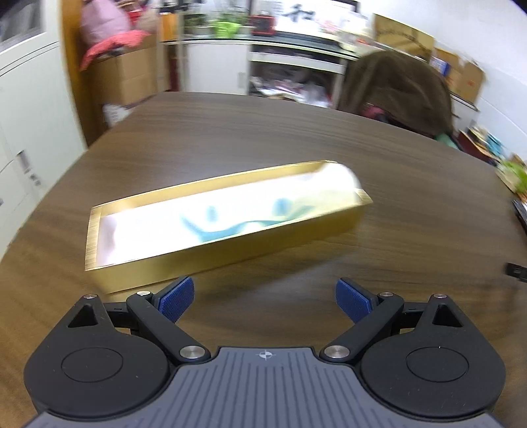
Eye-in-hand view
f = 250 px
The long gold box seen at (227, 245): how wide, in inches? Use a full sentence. In reality, the long gold box seen at (227, 245) is 3.8 in wide.
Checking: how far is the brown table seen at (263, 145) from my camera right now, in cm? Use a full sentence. The brown table seen at (263, 145) sits 42.9 cm from the camera.
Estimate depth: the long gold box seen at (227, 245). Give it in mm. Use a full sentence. Measured from the camera, the long gold box seen at (227, 245) is 233 mm away.
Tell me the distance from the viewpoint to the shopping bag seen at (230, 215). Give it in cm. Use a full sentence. The range from the camera to the shopping bag seen at (230, 215) is 24.1 cm.
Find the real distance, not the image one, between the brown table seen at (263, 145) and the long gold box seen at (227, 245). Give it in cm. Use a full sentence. As the crow flies, the brown table seen at (263, 145) to the long gold box seen at (227, 245) is 25.6 cm.
